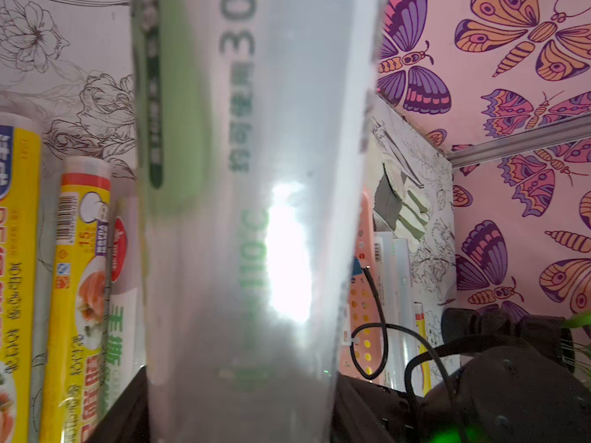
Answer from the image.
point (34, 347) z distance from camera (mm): 203
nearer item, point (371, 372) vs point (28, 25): point (28, 25)
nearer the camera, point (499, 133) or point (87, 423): point (87, 423)
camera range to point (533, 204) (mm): 794
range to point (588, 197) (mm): 740
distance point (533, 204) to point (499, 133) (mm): 176
